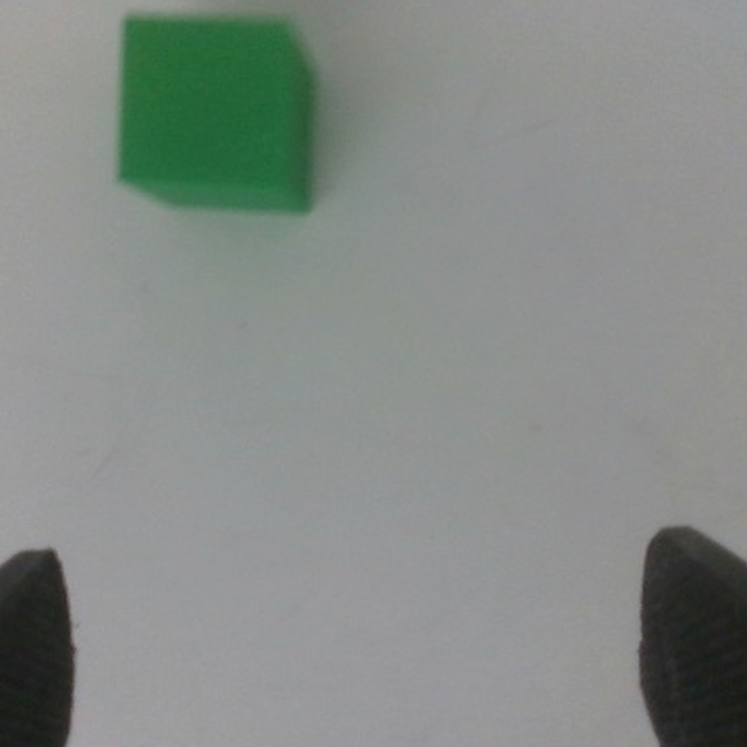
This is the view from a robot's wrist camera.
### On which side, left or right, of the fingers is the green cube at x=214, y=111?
To center on the green cube at x=214, y=111, the arm must translate left.

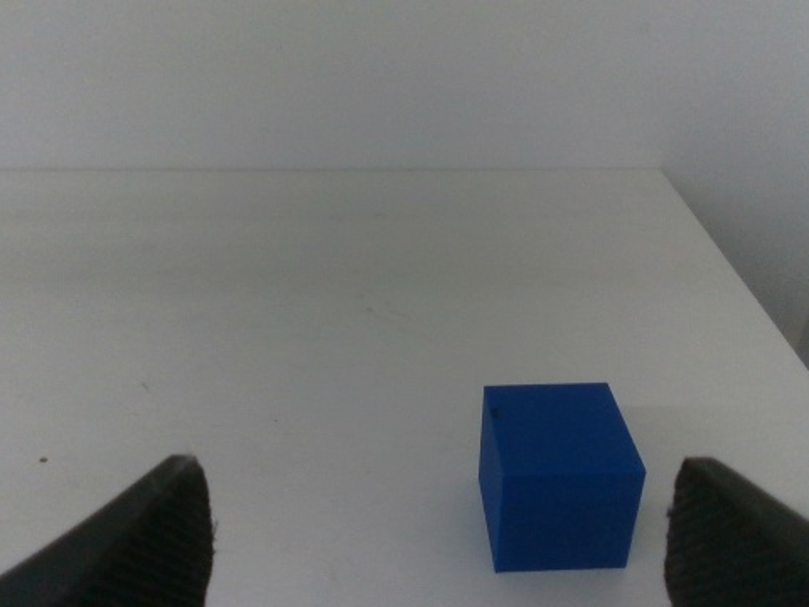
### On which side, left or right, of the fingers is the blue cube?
To center on the blue cube, the arm must translate right.

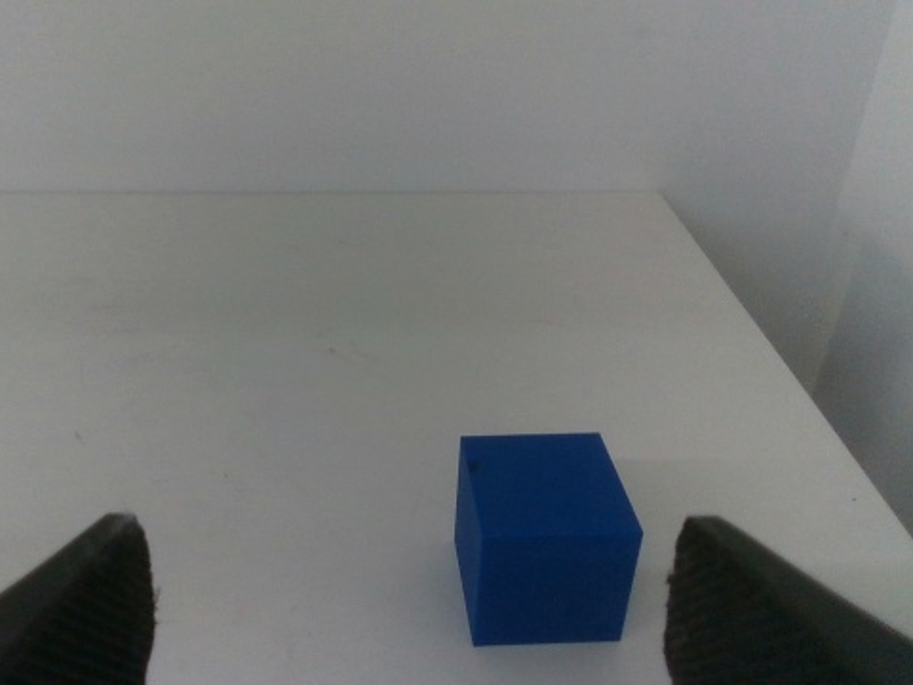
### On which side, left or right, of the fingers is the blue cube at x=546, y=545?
To center on the blue cube at x=546, y=545, the arm must translate right.

